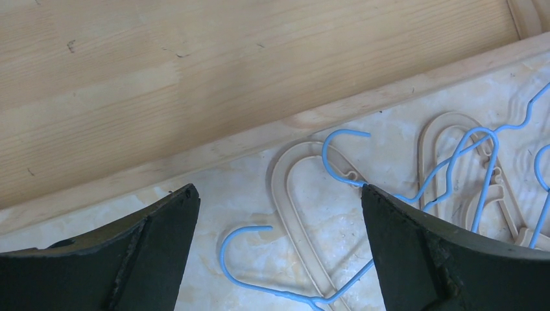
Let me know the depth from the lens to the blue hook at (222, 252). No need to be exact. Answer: 25 cm.
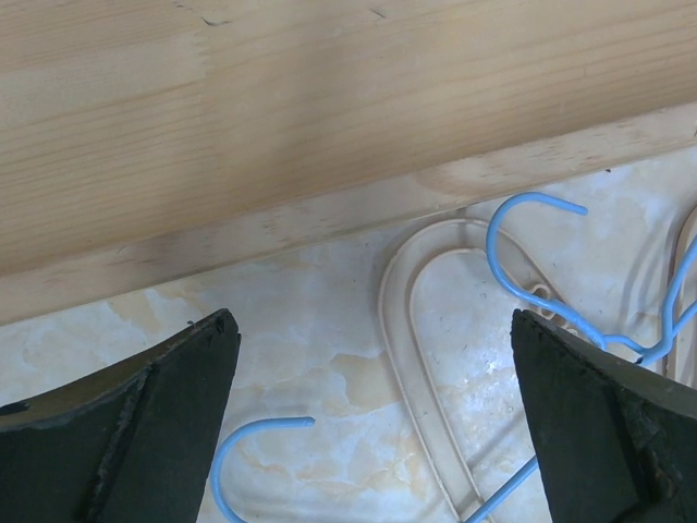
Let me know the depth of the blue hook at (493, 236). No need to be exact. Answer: 21 cm.
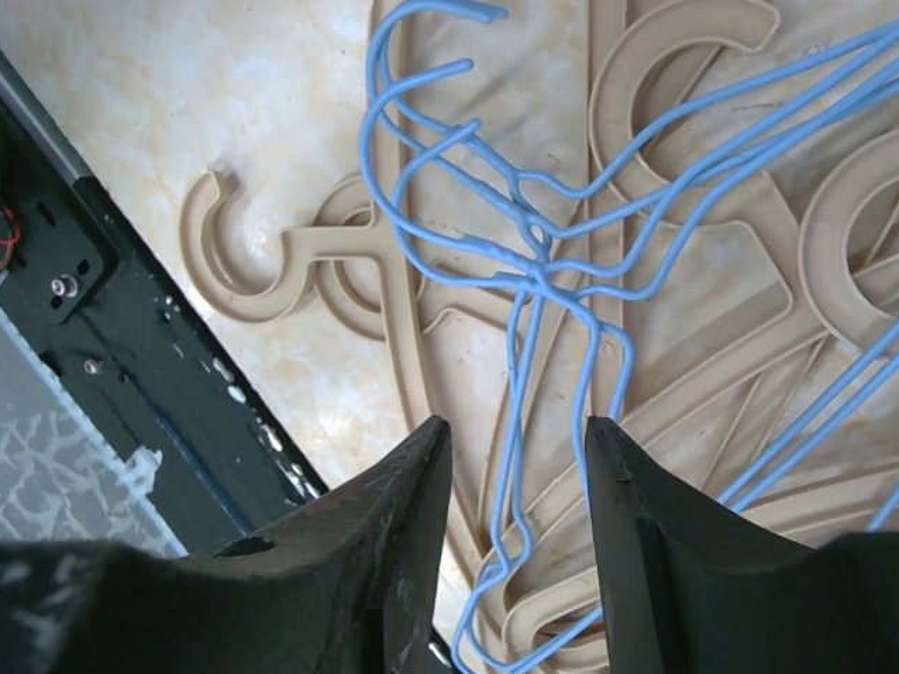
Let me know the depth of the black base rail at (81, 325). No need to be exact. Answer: 36 cm.
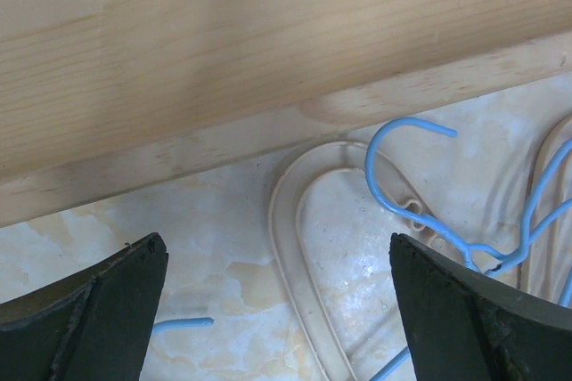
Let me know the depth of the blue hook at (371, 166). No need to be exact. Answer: 19 cm.
